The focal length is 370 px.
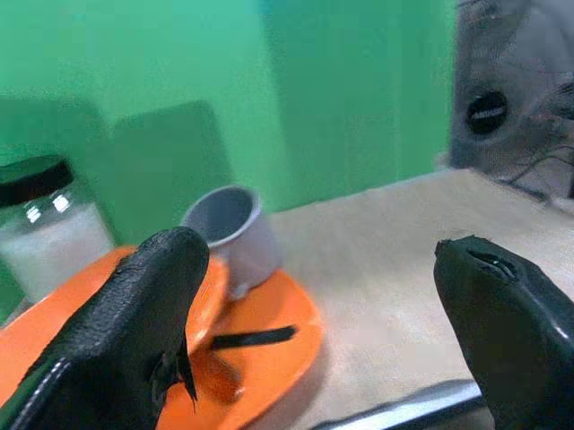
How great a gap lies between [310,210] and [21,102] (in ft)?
1.249

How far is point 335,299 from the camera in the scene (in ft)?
1.184

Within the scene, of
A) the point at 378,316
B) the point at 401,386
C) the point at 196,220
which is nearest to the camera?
the point at 401,386

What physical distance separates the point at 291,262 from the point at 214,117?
0.211m

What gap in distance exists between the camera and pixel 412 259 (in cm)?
39.4

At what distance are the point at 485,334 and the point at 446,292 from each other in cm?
1.8

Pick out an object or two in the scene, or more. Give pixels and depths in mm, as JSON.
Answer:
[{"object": "dark utensil", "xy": [253, 337], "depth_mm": 331}]

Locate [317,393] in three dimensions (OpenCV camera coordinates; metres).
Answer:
(0.021, 0.136, 0.277)

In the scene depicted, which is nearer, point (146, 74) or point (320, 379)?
point (320, 379)

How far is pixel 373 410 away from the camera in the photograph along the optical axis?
0.840 feet

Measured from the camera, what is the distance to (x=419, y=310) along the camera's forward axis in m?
0.326

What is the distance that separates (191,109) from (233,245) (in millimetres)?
212

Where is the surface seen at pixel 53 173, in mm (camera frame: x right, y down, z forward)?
(-254, -45, 391)

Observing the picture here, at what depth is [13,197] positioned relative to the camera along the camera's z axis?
36.9cm

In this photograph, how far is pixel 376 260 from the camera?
0.403m

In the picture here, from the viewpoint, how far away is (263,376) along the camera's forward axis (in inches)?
11.19

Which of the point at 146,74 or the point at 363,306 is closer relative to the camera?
the point at 363,306

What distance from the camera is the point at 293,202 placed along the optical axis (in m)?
0.544
